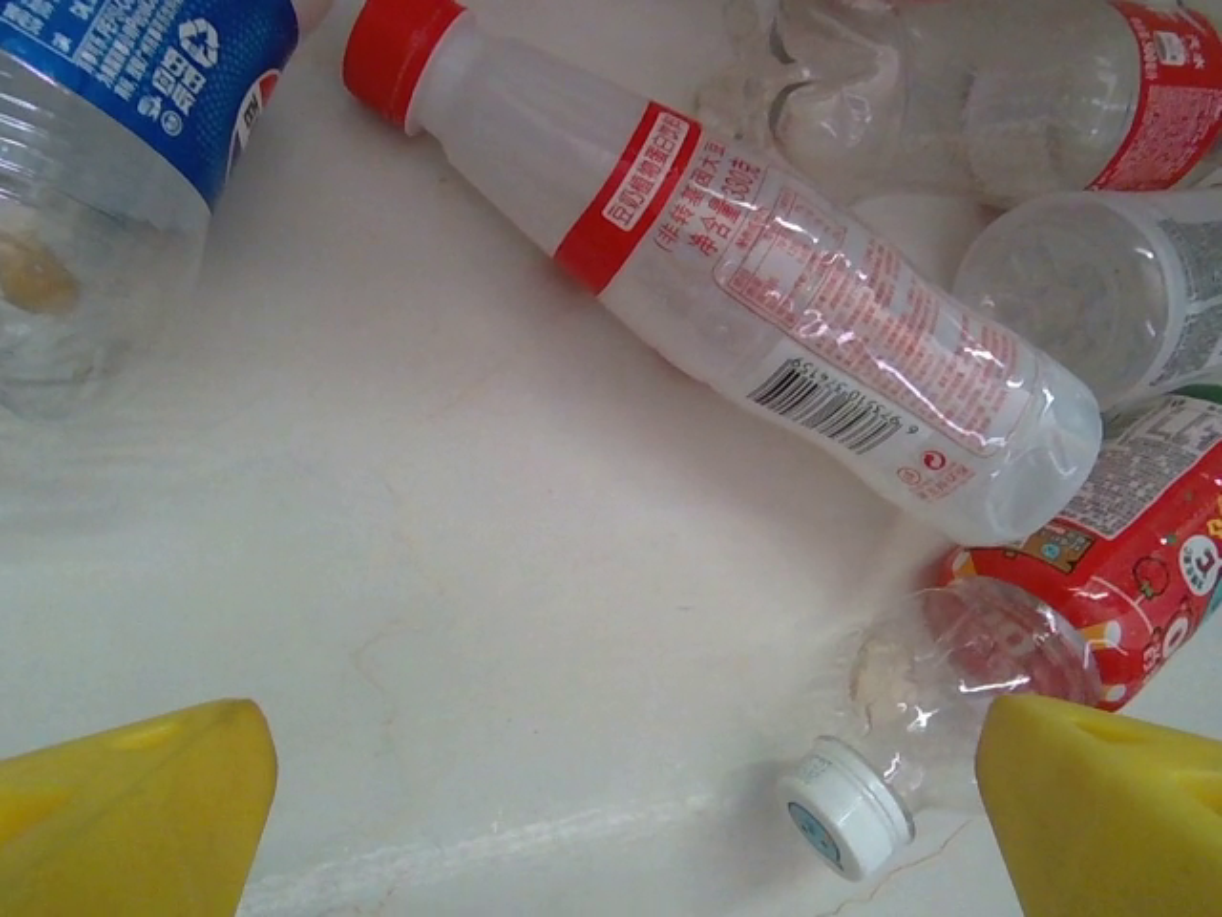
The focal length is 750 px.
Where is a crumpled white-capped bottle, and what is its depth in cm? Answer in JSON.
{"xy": [854, 810], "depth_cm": 18.0}
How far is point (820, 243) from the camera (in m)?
0.17
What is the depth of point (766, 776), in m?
0.22
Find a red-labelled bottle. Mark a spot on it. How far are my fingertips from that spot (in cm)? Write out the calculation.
Where the fingertips would meet: at (624, 737), depth ≈ 9.4 cm
Red-labelled bottle: at (766, 314), depth ≈ 17.0 cm
Forward = object depth − fingertip depth = 17.0 − 9.4 = 7.6 cm
Right of the fingertips ≈ 3.3 cm
Down from the fingertips ≈ -6.7 cm
Total distance = √(forward² + right² + down²) = √(7.6² + 3.3² + (-6.7)²) = 10.7 cm
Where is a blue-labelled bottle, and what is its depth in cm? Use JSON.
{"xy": [115, 115], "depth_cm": 11.4}
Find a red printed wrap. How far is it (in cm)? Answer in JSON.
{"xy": [1117, 574], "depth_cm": 20.3}
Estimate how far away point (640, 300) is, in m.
0.17
